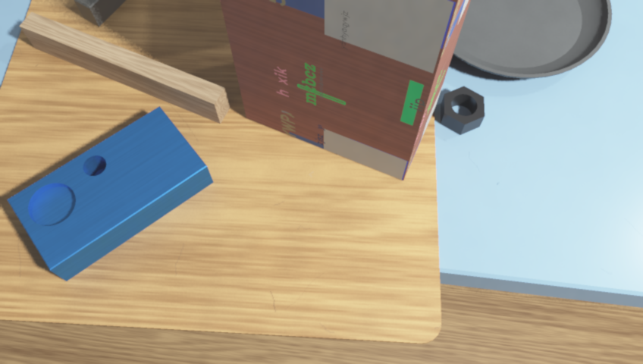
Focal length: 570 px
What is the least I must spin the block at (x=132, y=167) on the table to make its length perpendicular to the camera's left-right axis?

52 degrees

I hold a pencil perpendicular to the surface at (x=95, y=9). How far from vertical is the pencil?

90 degrees

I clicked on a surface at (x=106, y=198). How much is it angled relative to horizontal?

0 degrees

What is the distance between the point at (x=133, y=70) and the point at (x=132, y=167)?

7.0 cm

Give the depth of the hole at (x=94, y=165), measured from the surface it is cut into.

1.7 cm

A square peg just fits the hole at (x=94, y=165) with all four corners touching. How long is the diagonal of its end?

1.4 cm

